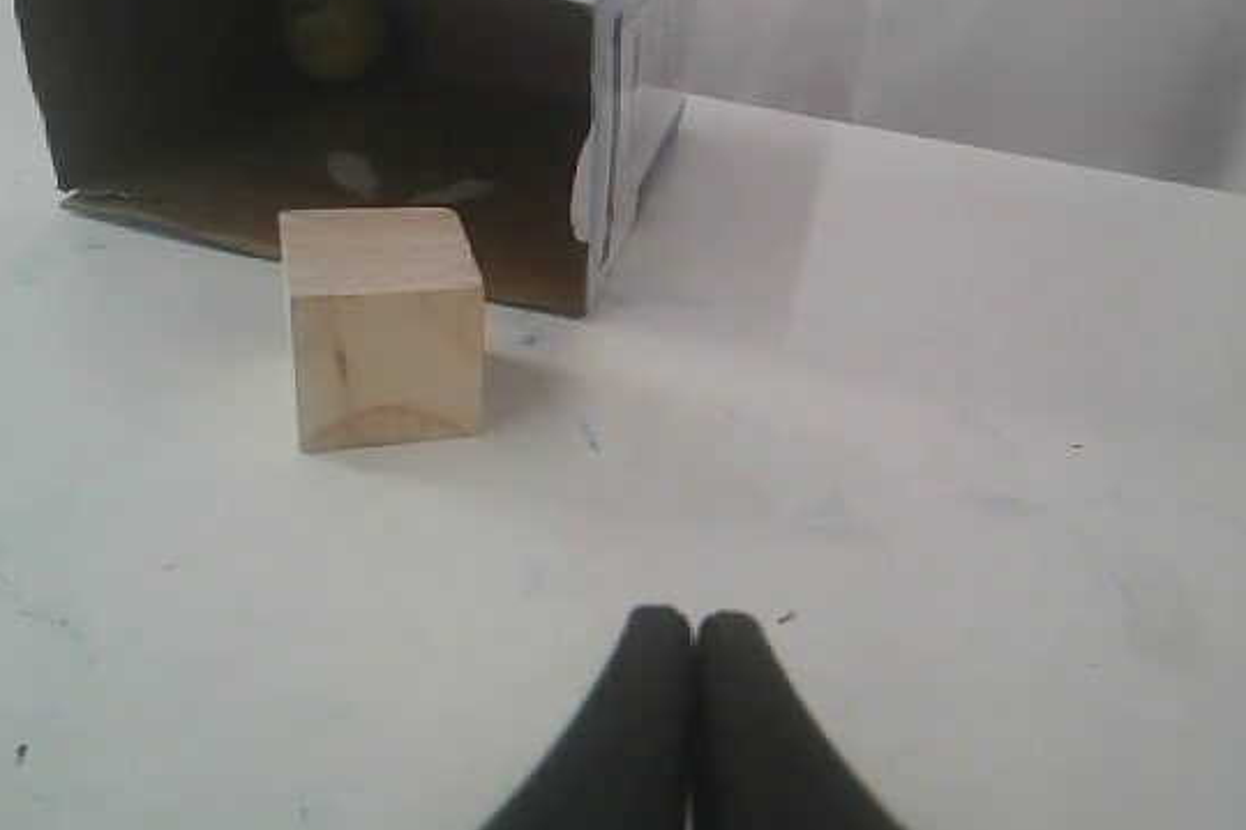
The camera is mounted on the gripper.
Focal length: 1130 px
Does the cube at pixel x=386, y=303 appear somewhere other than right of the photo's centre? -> yes
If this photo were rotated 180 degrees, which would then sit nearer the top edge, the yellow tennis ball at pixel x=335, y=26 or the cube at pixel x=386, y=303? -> the cube
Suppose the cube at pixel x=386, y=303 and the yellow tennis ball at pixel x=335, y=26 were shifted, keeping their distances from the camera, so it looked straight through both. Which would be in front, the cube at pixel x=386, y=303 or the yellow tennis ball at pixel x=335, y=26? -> the cube
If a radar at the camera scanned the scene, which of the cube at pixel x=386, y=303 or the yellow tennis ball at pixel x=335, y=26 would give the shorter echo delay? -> the cube
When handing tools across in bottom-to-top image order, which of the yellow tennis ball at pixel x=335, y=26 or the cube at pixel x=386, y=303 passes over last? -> the yellow tennis ball
